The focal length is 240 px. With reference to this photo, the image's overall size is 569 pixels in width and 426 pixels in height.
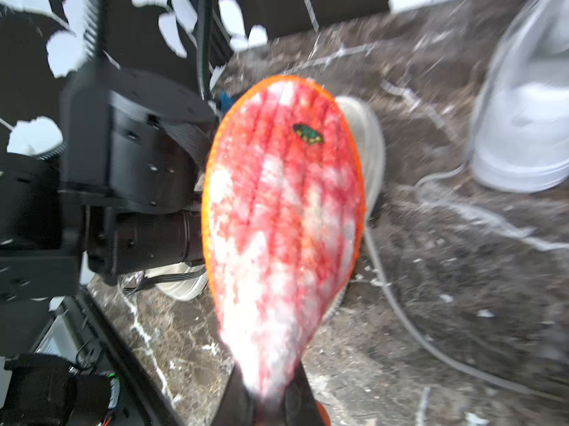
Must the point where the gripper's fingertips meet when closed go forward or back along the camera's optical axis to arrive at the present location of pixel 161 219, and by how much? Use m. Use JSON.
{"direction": "forward", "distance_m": 0.063}

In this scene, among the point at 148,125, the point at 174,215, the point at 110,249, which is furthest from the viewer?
the point at 174,215

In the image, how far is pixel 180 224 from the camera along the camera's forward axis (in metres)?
0.166

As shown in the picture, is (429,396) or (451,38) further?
(451,38)

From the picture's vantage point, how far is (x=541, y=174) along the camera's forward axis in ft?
0.754

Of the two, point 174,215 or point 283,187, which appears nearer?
point 283,187

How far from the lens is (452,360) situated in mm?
221

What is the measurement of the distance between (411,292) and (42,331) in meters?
0.694

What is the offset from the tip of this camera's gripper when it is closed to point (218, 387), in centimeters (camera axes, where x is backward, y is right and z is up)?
(-19.0, -7.4, -14.7)

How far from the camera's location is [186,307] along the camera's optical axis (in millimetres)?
355

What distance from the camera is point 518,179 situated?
240mm

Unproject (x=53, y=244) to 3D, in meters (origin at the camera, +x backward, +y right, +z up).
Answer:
(-0.122, -0.129, -0.017)

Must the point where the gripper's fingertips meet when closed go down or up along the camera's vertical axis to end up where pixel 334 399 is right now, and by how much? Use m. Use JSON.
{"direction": "down", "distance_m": 0.120}

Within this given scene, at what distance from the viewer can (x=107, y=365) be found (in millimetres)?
352

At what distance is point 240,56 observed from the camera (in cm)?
66.0

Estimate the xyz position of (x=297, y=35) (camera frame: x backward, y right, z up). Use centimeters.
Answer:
(-58.3, 2.9, 39.4)

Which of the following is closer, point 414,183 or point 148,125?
point 148,125

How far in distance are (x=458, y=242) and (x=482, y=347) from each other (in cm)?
9.0

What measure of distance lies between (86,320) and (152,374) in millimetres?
208

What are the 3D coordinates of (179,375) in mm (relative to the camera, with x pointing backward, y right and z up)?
(-308, -142, -205)

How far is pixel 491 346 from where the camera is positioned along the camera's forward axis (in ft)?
0.710

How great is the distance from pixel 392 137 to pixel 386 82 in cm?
10.9

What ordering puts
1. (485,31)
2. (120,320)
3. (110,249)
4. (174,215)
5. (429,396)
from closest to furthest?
1. (110,249)
2. (174,215)
3. (429,396)
4. (485,31)
5. (120,320)

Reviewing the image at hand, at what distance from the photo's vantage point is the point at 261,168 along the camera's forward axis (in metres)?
0.087

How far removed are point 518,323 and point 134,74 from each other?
33.2 centimetres

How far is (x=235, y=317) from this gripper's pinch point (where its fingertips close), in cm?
3.2

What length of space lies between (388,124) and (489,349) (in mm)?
271
